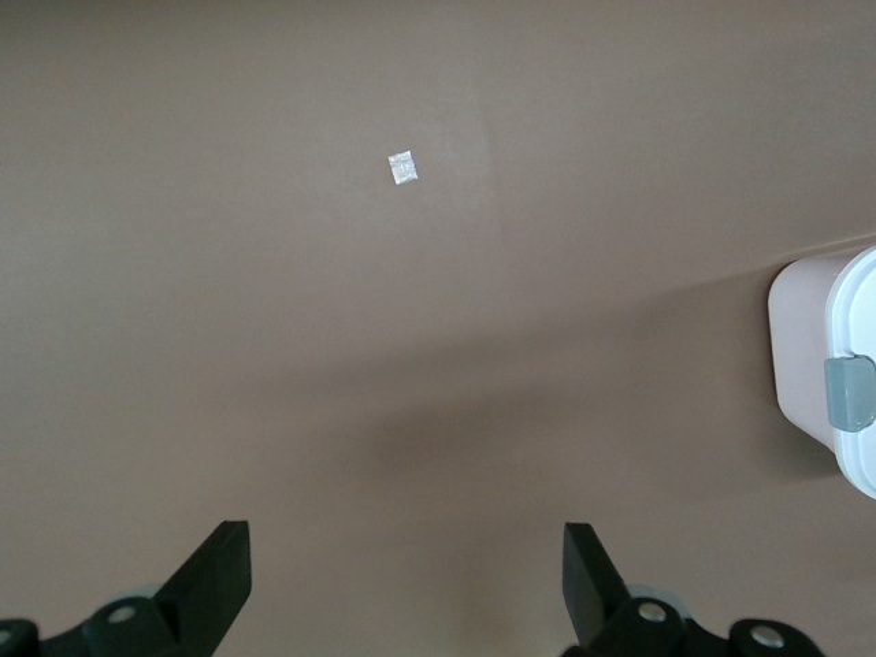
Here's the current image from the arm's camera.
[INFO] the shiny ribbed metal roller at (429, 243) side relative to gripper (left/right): Can't see any shiny ribbed metal roller
